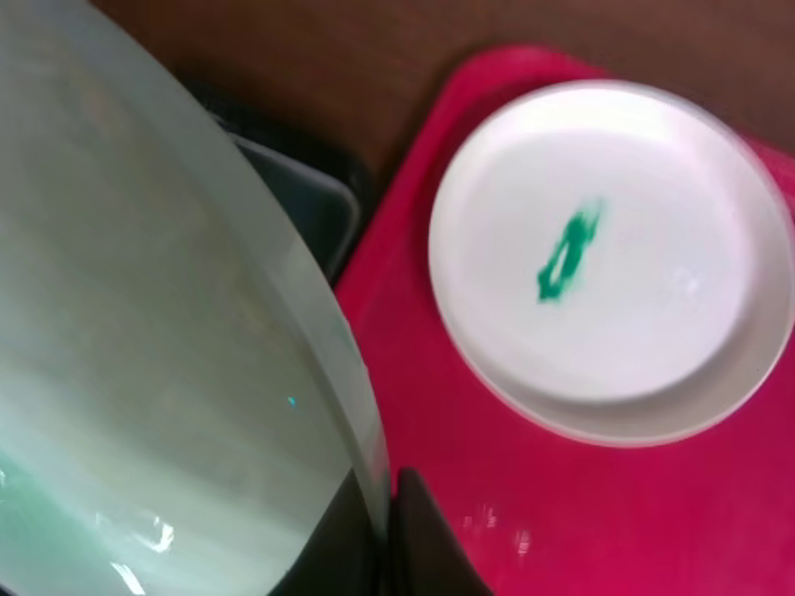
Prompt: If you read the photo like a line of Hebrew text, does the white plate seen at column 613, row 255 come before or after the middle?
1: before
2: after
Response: 1

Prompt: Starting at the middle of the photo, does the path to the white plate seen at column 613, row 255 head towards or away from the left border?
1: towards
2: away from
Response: 2

